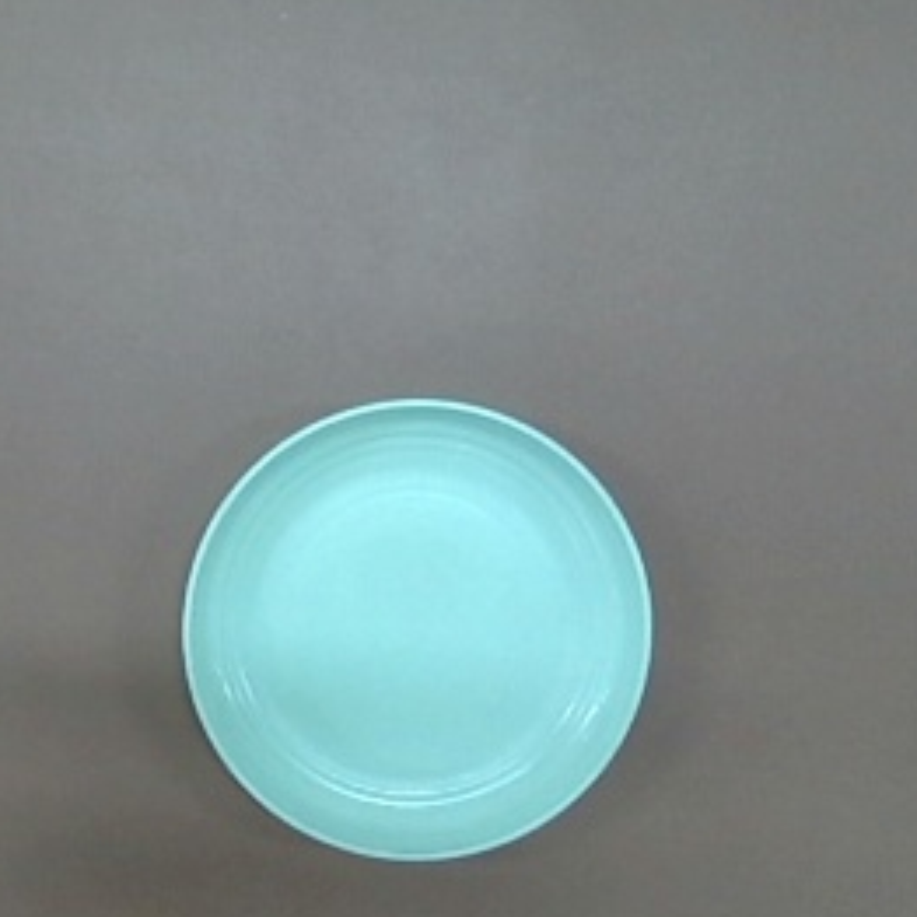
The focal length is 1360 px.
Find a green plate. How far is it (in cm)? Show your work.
Location: (421, 593)
Endpoints: (183, 630), (649, 630)
Size in pixels = 649 - 183 = 466 px
Actual size ≈ 19.7 cm
Depth = focal length × actual size / size in pixels = 1360 × 19.7 / 466 = 57.5 cm
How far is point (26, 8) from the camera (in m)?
0.567
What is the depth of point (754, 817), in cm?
60.6
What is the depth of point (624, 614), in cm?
57.4
